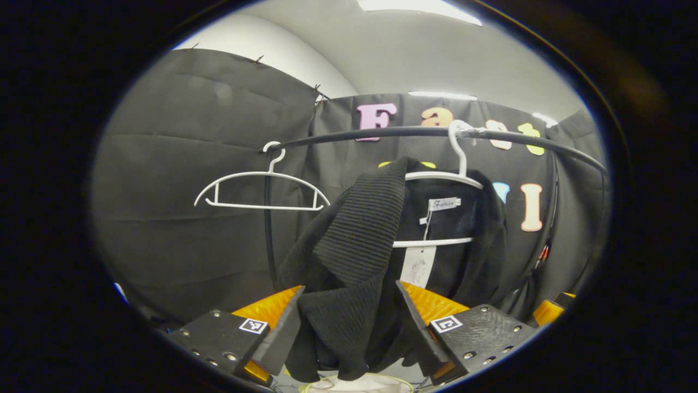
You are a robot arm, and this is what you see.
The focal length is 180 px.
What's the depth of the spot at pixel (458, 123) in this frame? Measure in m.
0.199 meters

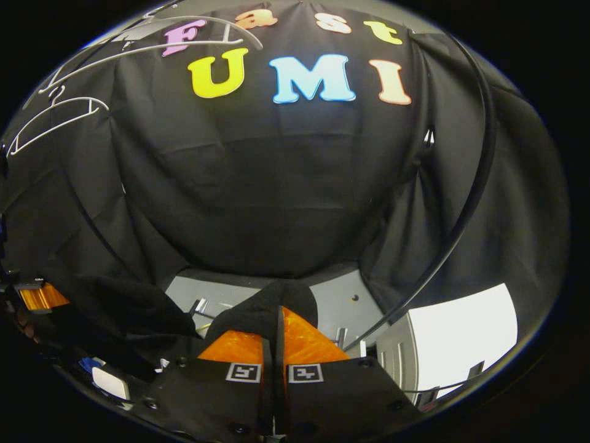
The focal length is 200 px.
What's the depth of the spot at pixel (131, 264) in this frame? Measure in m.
0.907 meters

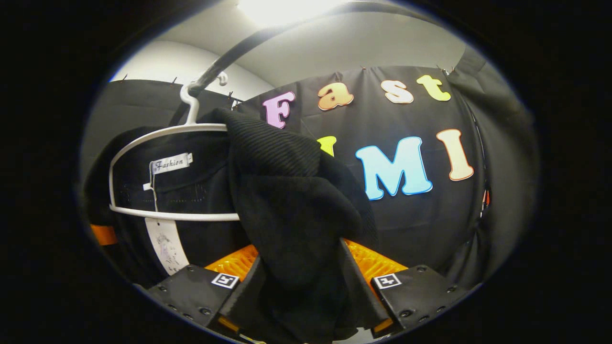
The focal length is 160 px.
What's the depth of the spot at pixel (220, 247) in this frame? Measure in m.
0.112 meters

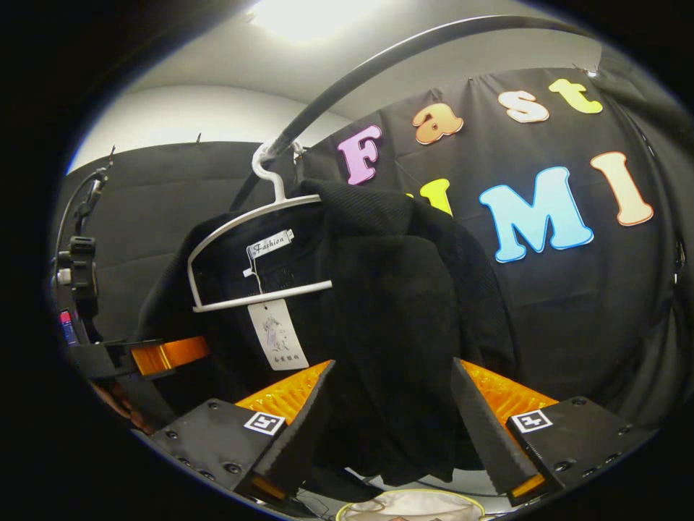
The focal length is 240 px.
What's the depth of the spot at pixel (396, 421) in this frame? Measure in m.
0.185 meters

